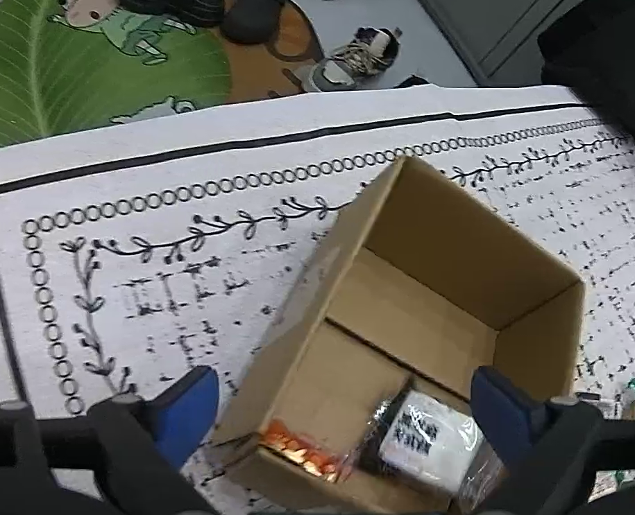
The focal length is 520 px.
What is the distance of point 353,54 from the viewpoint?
1.052 metres

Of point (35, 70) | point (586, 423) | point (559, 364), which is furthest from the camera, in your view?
point (35, 70)

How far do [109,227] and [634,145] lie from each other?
65.6cm

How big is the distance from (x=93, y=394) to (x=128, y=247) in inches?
3.74

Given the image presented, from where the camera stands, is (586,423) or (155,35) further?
(155,35)

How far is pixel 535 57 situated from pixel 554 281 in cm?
110.3

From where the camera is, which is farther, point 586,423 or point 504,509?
point 586,423

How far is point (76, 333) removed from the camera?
0.895 ft

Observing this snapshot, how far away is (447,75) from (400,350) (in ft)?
3.838

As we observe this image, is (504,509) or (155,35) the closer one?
(504,509)

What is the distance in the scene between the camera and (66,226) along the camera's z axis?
0.960ft

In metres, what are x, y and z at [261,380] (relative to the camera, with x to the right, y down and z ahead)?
(-0.028, 0.060, 0.245)

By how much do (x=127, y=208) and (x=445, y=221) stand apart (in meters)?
0.206

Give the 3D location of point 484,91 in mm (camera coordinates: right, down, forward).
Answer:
(182, -182, 524)

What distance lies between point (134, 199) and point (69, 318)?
0.293 feet

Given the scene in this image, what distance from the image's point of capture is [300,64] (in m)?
1.097

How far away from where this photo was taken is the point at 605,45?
22.60 inches

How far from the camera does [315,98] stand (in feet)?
1.366

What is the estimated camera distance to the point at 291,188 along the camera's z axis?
37.3 cm

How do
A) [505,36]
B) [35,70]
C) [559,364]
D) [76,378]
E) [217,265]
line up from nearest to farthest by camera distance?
1. [76,378]
2. [559,364]
3. [217,265]
4. [35,70]
5. [505,36]

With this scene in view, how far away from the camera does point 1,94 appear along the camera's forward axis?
77.3cm

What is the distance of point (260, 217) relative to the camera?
0.354m

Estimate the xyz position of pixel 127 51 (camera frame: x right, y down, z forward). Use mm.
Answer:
(-385, -409, 926)
